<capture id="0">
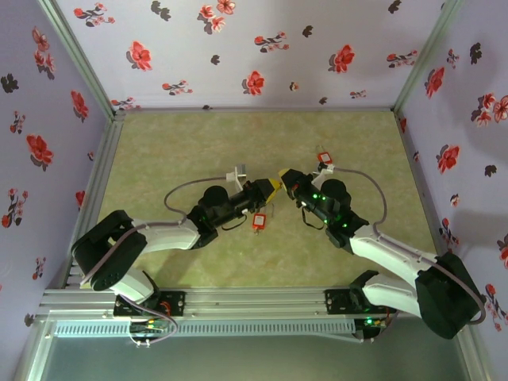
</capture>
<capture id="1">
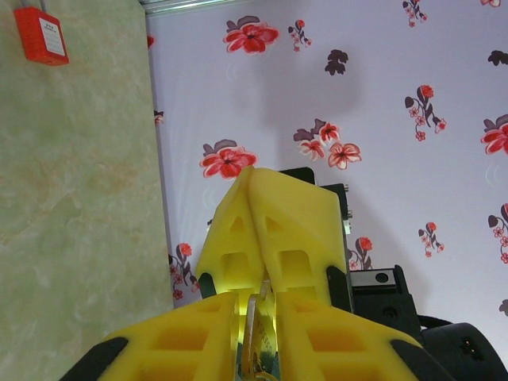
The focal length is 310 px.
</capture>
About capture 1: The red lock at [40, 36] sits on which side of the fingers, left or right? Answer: Left.
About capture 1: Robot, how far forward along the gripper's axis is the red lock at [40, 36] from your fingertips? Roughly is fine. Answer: ~0.26 meters.
